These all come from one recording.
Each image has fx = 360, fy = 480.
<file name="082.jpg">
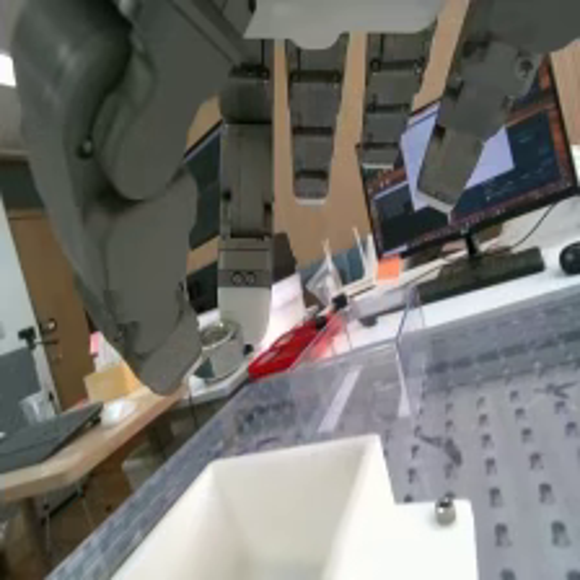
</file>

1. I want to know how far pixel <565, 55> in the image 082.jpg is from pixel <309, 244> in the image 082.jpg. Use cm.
187
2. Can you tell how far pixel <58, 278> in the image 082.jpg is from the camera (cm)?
400
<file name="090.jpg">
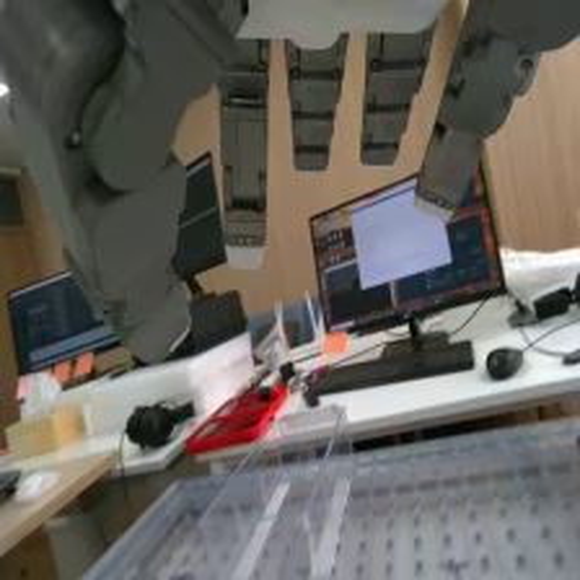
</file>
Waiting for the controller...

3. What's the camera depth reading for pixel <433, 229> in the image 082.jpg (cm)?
106
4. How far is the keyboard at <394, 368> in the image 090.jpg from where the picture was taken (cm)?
93
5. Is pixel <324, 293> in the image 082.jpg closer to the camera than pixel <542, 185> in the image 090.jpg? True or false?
True
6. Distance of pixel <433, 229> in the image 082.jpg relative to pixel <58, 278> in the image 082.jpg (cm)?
427
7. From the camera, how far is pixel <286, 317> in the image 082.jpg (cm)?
137
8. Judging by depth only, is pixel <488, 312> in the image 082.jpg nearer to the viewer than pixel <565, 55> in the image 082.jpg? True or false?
True
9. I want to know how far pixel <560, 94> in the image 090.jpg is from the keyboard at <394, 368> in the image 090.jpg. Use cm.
208
